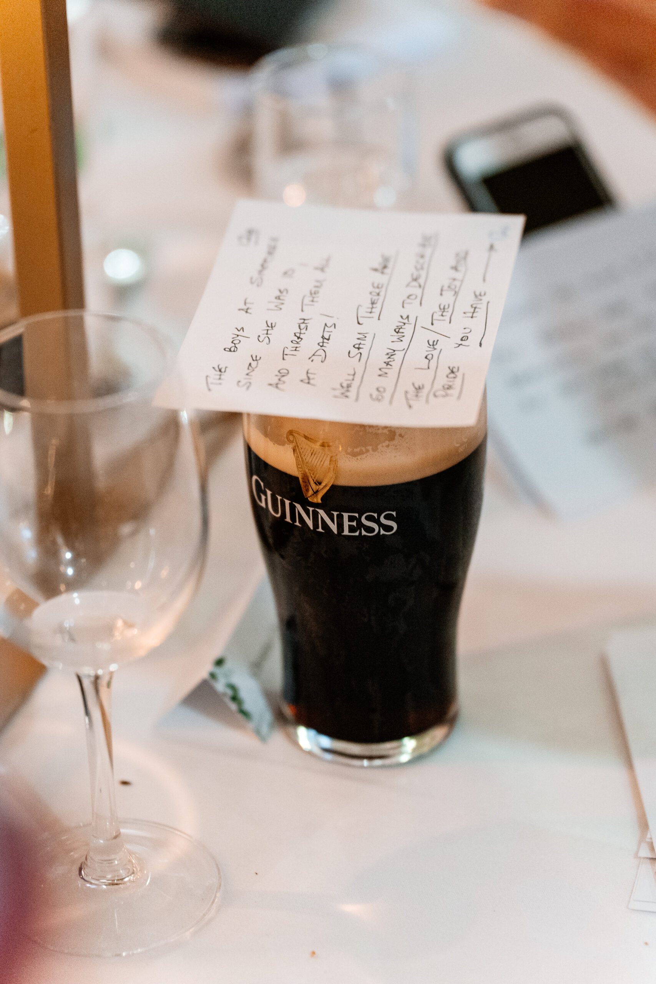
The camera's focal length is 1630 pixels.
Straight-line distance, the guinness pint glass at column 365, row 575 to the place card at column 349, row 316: 9.2 cm.
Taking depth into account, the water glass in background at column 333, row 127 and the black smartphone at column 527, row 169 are 13.3 cm apart.
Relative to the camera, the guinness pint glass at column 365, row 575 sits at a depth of 57.7 cm.
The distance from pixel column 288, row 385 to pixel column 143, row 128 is 61.2 cm.
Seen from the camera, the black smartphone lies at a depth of 86.3 cm.
